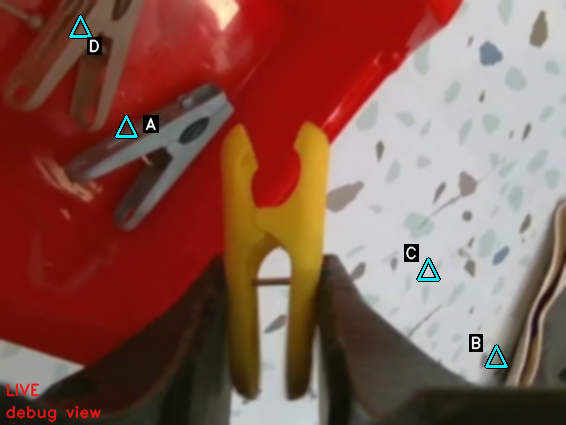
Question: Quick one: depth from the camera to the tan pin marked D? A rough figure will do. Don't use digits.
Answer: one hundred fifty-six millimetres

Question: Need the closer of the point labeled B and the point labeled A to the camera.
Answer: the point labeled A

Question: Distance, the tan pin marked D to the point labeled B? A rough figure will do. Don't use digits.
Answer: three hundred eighty millimetres

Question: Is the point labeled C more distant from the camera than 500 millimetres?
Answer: no

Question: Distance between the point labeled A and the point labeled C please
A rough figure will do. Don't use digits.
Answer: two hundred four millimetres

